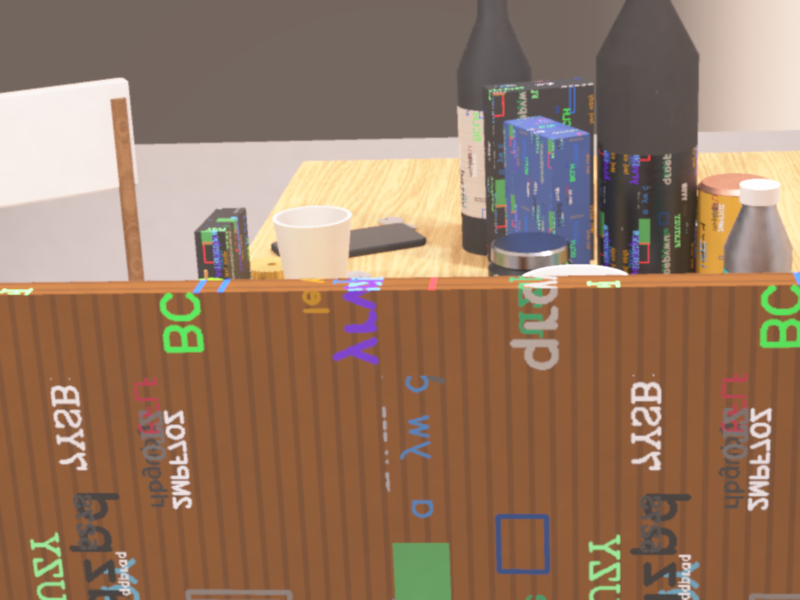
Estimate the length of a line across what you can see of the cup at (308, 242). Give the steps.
True span ≈ 6.5 cm
Edge pixels: (277, 242), (348, 242)
Apparent span = 348 - 277 = 71 px
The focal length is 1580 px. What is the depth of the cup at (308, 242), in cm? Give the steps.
Distance = focal length × true span / apparent span = 1580 × 6.5 / 71 = 144.6 cm
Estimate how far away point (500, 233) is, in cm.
155.5
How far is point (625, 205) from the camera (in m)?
1.367
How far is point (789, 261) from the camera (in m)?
1.209
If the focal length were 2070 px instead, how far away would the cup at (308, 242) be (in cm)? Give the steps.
Distance = focal length × true span / apparent span = 2070 × 6.5 / 71 = 189.5 cm
